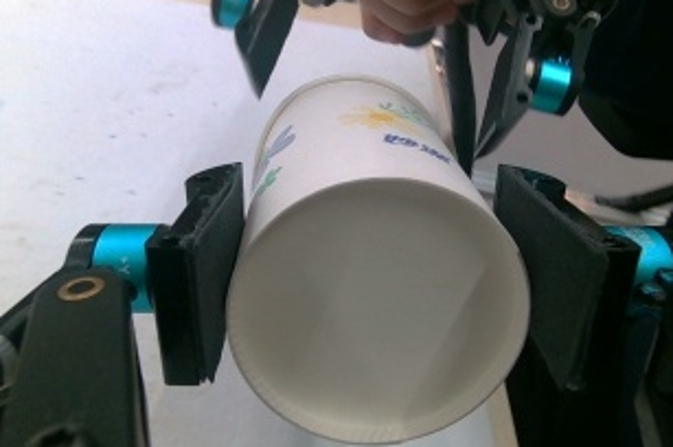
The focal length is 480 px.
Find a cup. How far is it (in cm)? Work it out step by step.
Location: (380, 299)
Endpoints: (245, 237), (526, 293)
Apparent span = sqrt((526 - 245)^2 + (293 - 237)^2) = 287 px
True span ≈ 4.8 cm
Depth = focal length * true span / apparent span = 480 * 4.8 / 287 = 8.0 cm
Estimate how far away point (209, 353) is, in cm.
8.1
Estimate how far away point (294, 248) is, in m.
0.08
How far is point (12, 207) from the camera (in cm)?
25.3
